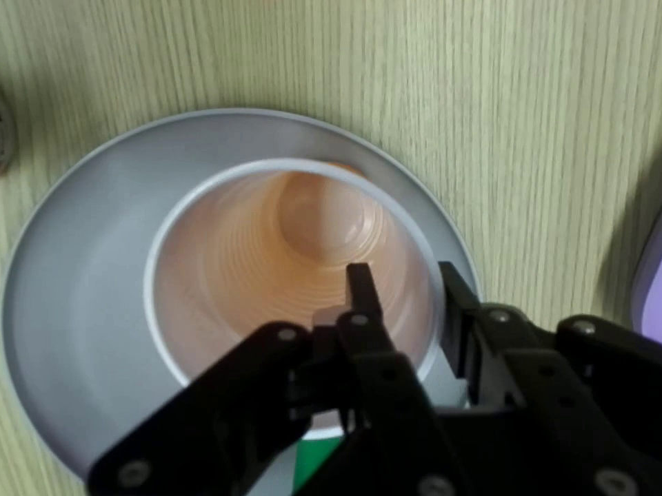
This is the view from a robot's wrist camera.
Q: Camera-to-spot at pixel (x=116, y=123) range (cm)?
A: around 25.2 cm
Q: How much distance separates the camera from the spot at pixel (x=58, y=70) (cm)?
A: around 24.2 cm
Q: What's the depth to the spot at pixel (x=491, y=89) (cm)?
A: around 26.2 cm
Q: The spot at pixel (x=489, y=178) is how far from the camera (cm)?
A: around 27.6 cm
Q: Tell me the distance between the camera and the spot at pixel (x=61, y=415). Use cm.
A: around 29.6 cm
Q: How far from the spot at pixel (x=292, y=129) is the spot at pixel (x=489, y=178) (cm)?
A: around 10.9 cm
